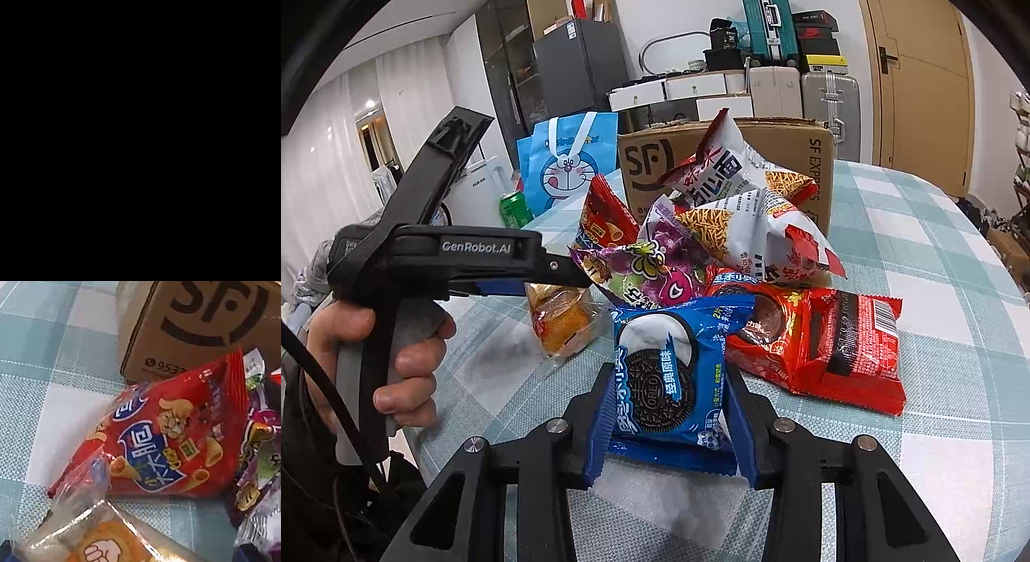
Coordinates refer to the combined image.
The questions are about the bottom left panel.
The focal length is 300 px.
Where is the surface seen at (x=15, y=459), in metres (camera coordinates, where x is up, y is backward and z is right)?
(-0.019, -0.147, -0.065)

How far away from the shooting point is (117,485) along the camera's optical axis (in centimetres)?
13.5

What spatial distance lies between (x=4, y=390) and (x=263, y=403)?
0.162 m

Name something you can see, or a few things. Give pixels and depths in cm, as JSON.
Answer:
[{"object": "red chip bag", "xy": [171, 436], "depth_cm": 12.5}]

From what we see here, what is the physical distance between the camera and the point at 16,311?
0.766 feet

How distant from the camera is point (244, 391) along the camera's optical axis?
0.123 m

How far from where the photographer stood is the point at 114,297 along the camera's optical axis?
0.985 feet

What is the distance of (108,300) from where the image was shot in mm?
292

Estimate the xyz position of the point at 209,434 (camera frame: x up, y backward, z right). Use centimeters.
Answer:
(-0.5, -13.4, 3.1)

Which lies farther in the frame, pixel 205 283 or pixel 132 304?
pixel 132 304

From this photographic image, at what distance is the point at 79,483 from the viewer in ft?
0.380

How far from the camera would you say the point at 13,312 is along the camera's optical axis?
23.1 centimetres

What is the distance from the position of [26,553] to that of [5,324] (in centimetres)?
18.9

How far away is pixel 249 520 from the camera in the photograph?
0.451 ft

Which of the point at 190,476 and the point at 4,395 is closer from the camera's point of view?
the point at 190,476

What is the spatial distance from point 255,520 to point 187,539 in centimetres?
3.8

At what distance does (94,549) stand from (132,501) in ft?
0.177

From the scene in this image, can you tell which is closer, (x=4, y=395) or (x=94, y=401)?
(x=4, y=395)
